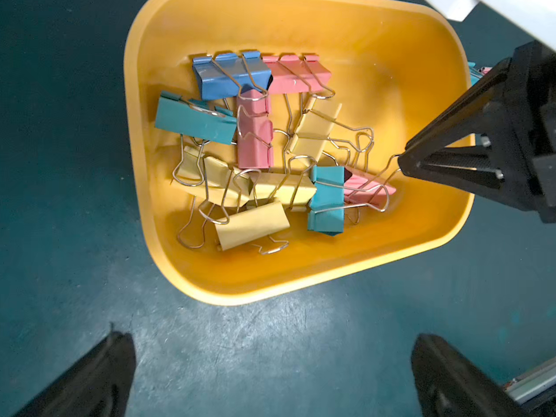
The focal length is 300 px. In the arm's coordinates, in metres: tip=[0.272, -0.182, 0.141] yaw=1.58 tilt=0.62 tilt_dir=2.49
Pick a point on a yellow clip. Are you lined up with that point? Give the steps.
Yellow clip: at (218, 170)
Spot straight below the gripper: (223, 286)
Error right in the picture ≈ 0.008 m
Error up in the picture ≈ 0.060 m
Picture right, in the arm's axes = (cos(yaw), sin(yaw)) = (cos(1.58), sin(1.58)) = (-0.009, 1.000)
Picture up, in the arm's axes = (-sin(yaw), cos(yaw)) = (-1.000, -0.009)
Move = error right * picture right + error up * picture up = 0.008 * (-0.009, 1.000) + 0.060 * (-1.000, -0.009) = (-0.060, 0.007) m
Target = tip + move = (0.272, -0.182) + (-0.060, 0.007) = (0.212, -0.175) m
Distance to move = sqrt((-0.060)^2 + 0.007^2) = 0.060 m
Lined up (within 0.02 m)? 0.060 >= 0.02, so no
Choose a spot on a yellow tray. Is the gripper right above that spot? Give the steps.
Yellow tray: at (389, 46)
Spot straight below the gripper: (223, 286)
Error right in the picture ≈ 0.146 m
Error up in the picture ≈ 0.158 m
Picture right, in the arm's axes = (cos(yaw), sin(yaw)) = (cos(1.58), sin(1.58)) = (-0.009, 1.000)
Picture up, in the arm's axes = (-sin(yaw), cos(yaw)) = (-1.000, -0.009)
Move = error right * picture right + error up * picture up = 0.146 * (-0.009, 1.000) + 0.158 * (-1.000, -0.009) = (-0.159, 0.145) m
Target = tip + move = (0.272, -0.182) + (-0.159, 0.145) = (0.113, -0.037) m
Distance to move = sqrt((-0.159)^2 + 0.145^2) = 0.215 m
Lined up (within 0.02 m)? 0.215 >= 0.02, so no
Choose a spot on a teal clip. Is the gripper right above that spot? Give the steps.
Teal clip: at (185, 116)
Spot straight below the gripper: (223, 286)
Error right in the picture ≈ -0.014 m
Error up in the picture ≈ 0.090 m
Picture right, in the arm's axes = (cos(yaw), sin(yaw)) = (cos(1.58), sin(1.58)) = (-0.009, 1.000)
Picture up, in the arm's axes = (-sin(yaw), cos(yaw)) = (-1.000, -0.009)
Move = error right * picture right + error up * picture up = -0.014 * (-0.009, 1.000) + 0.090 * (-1.000, -0.009) = (-0.090, -0.015) m
Target = tip + move = (0.272, -0.182) + (-0.090, -0.015) = (0.182, -0.197) m
Distance to move = sqrt((-0.090)^2 + (-0.015)^2) = 0.091 m
Lined up (within 0.02 m)? 0.091 >= 0.02, so no
